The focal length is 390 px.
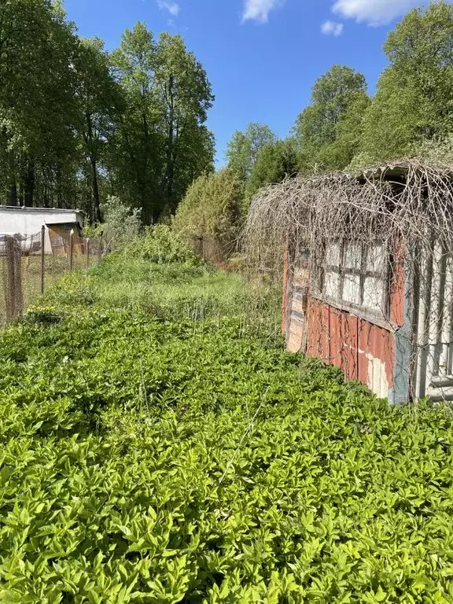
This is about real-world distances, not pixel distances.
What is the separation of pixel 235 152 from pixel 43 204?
906 inches

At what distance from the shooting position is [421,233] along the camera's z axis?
3438 mm

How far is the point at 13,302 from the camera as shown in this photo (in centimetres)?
675

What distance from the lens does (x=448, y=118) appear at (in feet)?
65.6

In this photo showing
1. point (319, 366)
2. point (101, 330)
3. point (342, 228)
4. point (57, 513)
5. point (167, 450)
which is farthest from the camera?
point (101, 330)

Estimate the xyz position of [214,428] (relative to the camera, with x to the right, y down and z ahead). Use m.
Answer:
(-0.10, 1.04, 3.21)

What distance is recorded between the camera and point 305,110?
3853 cm

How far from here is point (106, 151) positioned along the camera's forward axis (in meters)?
35.0

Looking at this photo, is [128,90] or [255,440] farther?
[128,90]

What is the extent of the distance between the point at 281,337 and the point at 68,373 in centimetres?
351

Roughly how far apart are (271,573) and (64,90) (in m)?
33.7

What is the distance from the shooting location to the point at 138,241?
17.5 metres

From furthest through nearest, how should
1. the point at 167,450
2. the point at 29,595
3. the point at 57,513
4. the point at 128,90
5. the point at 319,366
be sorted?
the point at 128,90
the point at 319,366
the point at 167,450
the point at 57,513
the point at 29,595

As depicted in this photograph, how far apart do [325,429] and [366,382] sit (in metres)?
1.69

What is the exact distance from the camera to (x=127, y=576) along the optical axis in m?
1.48

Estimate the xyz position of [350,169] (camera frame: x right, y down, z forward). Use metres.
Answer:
(1.42, -1.52, 4.47)

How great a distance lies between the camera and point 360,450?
282 cm

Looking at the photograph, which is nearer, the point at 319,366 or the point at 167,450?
the point at 167,450

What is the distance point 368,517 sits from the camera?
2094 mm

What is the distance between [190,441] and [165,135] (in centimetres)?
3813

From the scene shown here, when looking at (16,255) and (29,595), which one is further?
(16,255)

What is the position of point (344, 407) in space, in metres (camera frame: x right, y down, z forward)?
(1.05, 0.95, 3.49)

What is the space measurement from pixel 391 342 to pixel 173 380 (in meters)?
2.35
